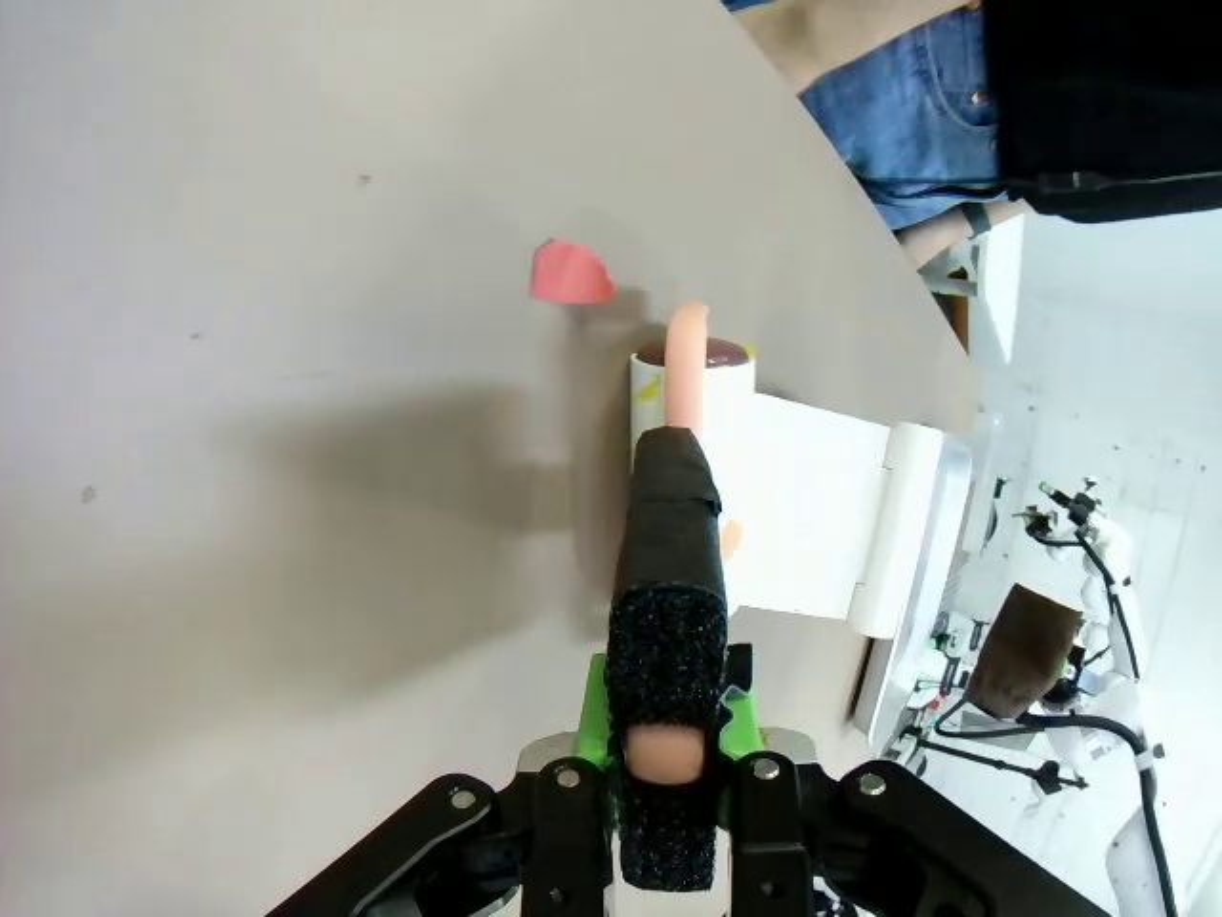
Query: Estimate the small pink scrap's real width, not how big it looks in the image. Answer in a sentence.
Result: It's about 0.020 m across.
